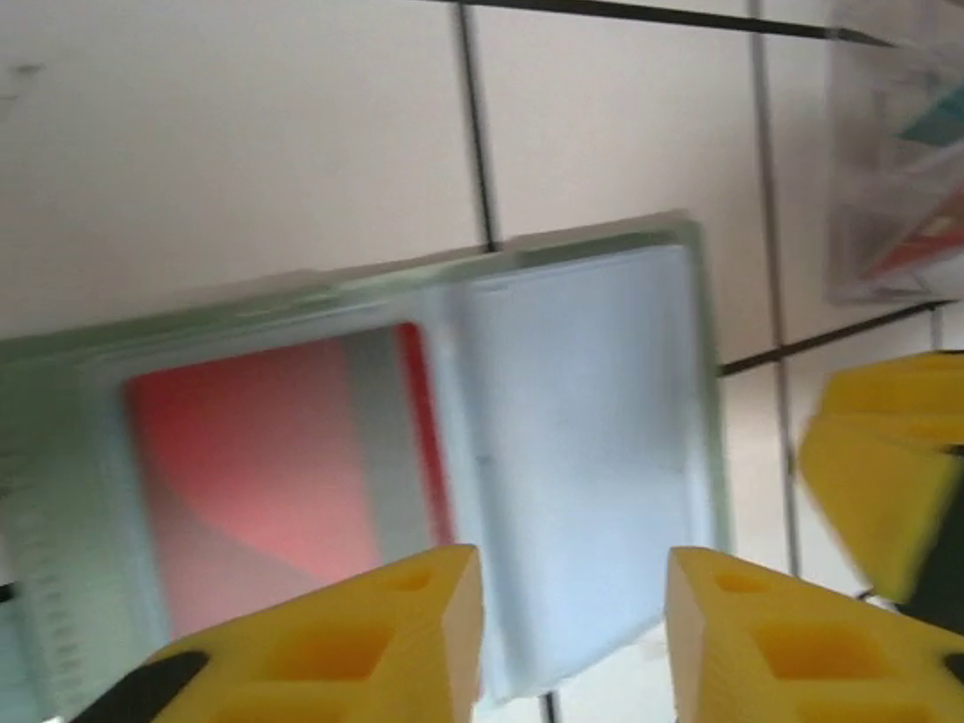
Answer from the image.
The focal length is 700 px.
side-to-side offset of the card holder near <586, 427> from fingertips
Measure in millimeters.
Answer:
I'd say 4 mm right.
What forward distance along the approach axis separates the fingertips from the card holder near <586, 427> in millimeters?
Answer:
75 mm forward.
